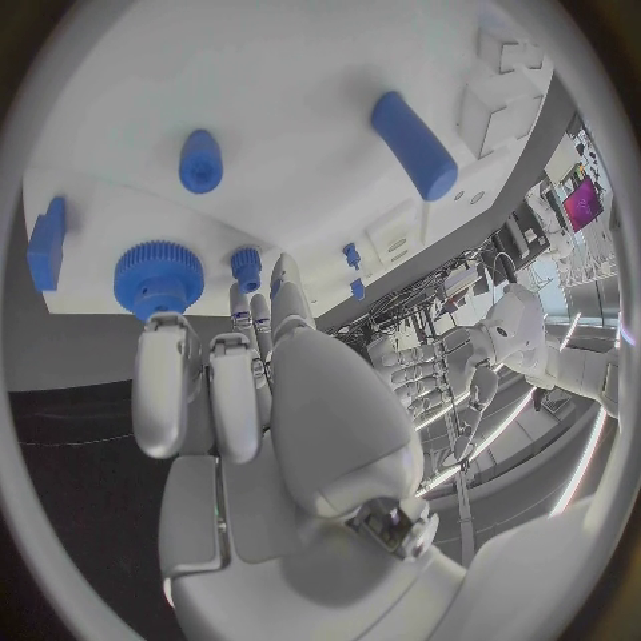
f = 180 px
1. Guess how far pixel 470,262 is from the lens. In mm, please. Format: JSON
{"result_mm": 456}
